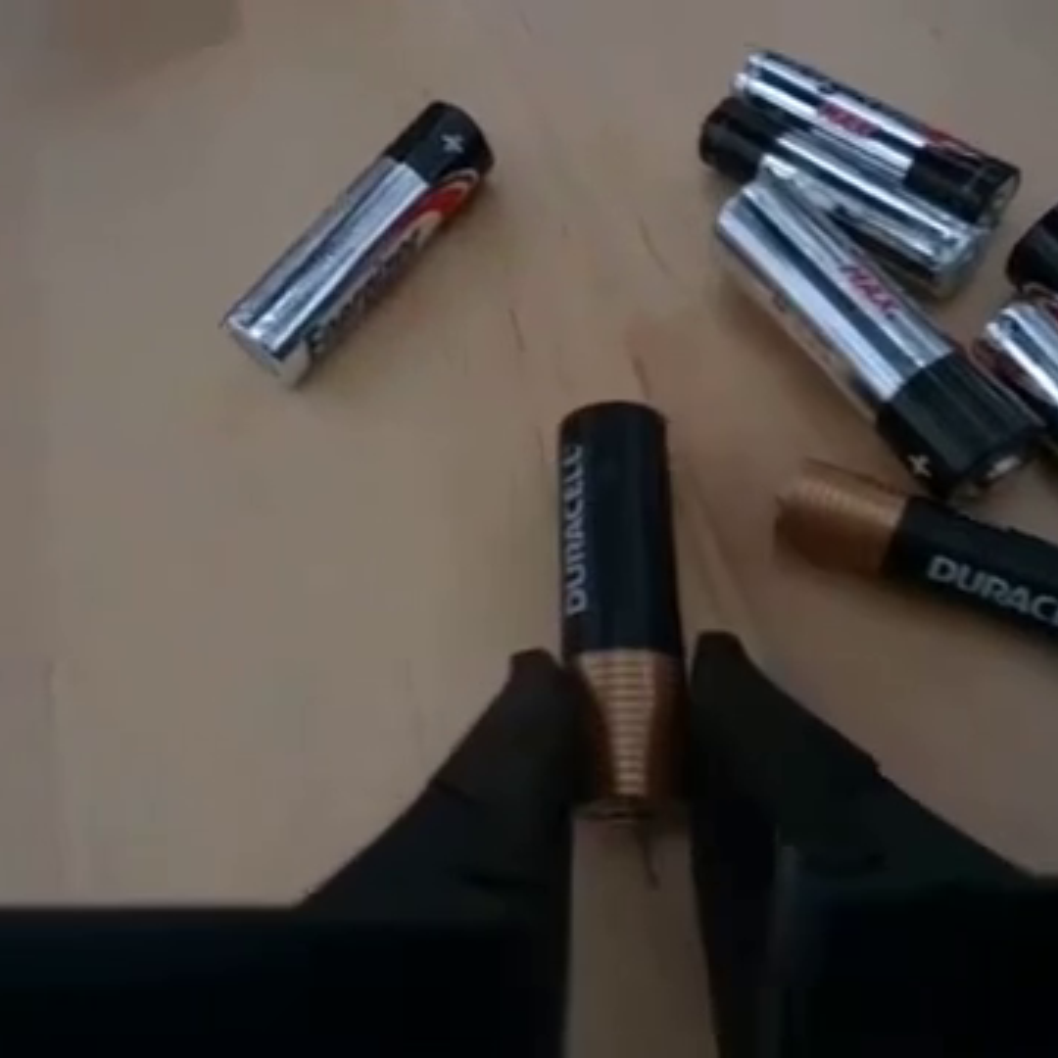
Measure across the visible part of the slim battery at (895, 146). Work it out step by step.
Actual size ≈ 4.2 cm
Endpoints: (741, 72), (1006, 201)
Size in pixels = √((1006 − 741)² + (201 − 72)²) = 295 px
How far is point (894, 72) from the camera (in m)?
0.143
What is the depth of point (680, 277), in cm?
13.7
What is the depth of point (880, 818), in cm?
6.7
